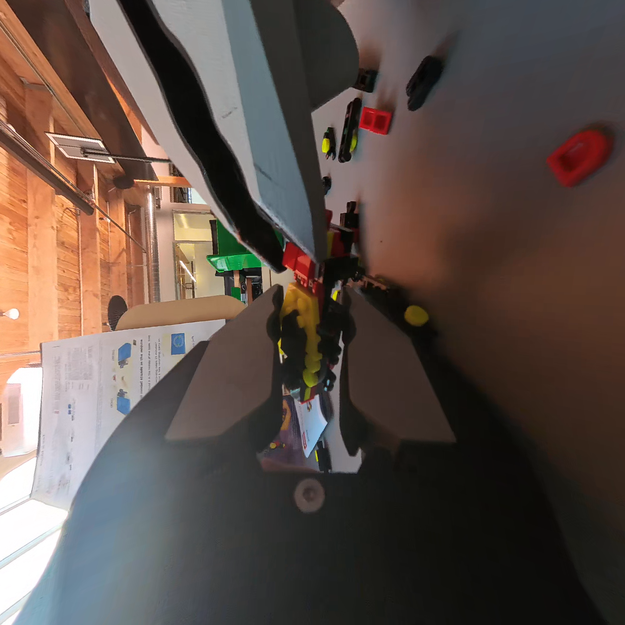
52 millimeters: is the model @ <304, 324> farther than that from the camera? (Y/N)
Y
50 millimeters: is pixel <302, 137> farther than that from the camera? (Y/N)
Y
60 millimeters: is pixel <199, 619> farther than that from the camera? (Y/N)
N
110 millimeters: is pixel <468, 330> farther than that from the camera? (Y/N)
N
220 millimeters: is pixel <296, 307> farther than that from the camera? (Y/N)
N
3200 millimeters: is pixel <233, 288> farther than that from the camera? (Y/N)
N
